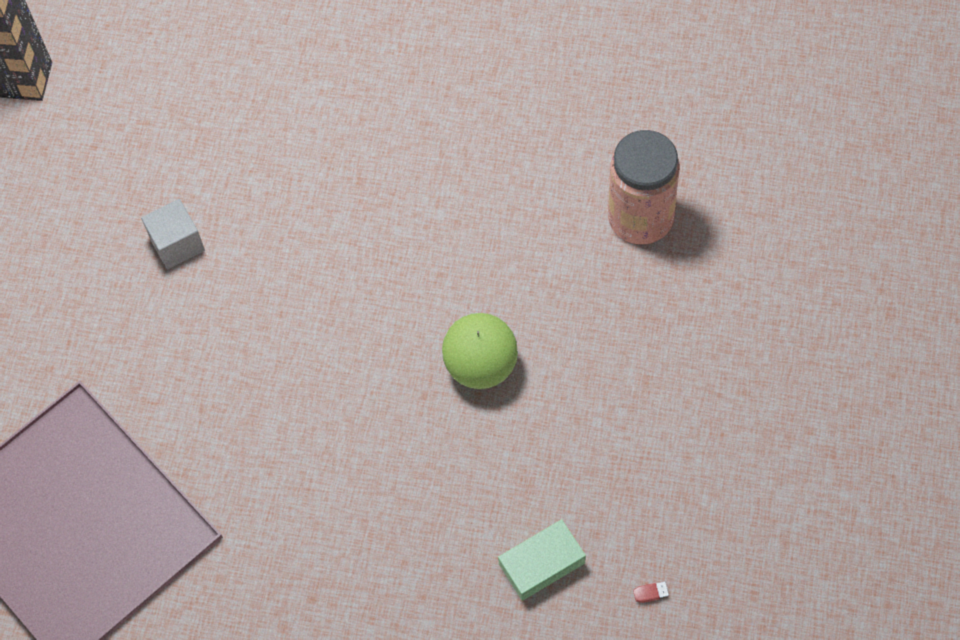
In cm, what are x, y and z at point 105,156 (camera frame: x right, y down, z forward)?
(-42.6, -18.6, 209.6)

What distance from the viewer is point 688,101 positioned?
6.886ft

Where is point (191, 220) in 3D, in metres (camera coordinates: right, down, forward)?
(-0.313, -0.108, 2.002)

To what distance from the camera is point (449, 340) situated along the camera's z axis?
1.912m

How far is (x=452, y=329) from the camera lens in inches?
75.51

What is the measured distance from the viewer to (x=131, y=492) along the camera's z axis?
191.5 centimetres

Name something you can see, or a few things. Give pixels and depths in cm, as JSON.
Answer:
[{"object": "block", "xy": [542, 559], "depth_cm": 184.5}, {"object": "cube", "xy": [173, 233], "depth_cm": 199.6}]

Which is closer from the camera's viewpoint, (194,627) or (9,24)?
(194,627)

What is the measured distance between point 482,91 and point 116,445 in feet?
1.898

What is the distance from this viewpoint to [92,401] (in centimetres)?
196.2

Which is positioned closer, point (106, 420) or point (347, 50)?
point (106, 420)

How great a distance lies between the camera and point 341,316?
78.64 inches

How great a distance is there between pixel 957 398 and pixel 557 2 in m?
0.655

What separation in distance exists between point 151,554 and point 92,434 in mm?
152

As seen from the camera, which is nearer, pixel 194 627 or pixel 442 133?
pixel 194 627

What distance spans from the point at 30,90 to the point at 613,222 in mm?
687

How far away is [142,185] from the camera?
2078 millimetres

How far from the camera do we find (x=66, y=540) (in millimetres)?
1895
